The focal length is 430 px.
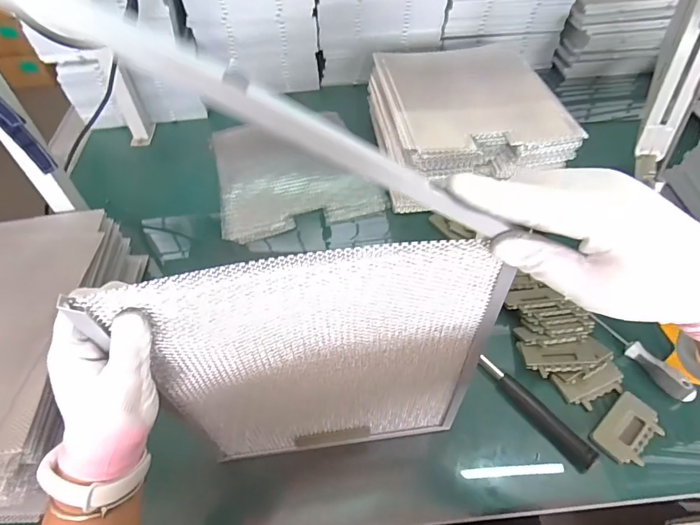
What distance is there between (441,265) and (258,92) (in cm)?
83.6

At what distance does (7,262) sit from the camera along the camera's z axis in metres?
0.575

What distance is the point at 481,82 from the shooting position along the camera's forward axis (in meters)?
0.768

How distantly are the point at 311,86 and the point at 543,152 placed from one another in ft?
1.839

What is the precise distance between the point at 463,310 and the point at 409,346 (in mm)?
62

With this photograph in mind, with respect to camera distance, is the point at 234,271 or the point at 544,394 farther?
the point at 544,394

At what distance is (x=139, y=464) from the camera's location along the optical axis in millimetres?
320

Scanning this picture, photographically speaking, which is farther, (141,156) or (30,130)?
(141,156)

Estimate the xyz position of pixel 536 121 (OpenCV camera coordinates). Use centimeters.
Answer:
(30.9, -23.3, 70.7)

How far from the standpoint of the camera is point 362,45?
3.156ft

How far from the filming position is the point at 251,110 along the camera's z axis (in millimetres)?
986

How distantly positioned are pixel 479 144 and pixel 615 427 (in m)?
0.443

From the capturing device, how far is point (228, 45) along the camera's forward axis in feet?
2.930

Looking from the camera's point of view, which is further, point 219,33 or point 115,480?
point 219,33

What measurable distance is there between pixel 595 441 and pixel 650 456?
0.843 ft

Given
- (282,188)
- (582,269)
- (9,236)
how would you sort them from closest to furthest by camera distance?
(582,269), (9,236), (282,188)

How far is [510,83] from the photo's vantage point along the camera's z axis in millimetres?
749

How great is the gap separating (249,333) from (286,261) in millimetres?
75

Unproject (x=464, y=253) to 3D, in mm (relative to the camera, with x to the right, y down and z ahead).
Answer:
(75, -6, 278)

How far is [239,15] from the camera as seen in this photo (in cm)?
85.4

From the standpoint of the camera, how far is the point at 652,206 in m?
0.239

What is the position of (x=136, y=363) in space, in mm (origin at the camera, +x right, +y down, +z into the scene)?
(-135, 64, 270)

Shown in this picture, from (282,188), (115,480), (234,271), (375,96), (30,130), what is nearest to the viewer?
(234,271)
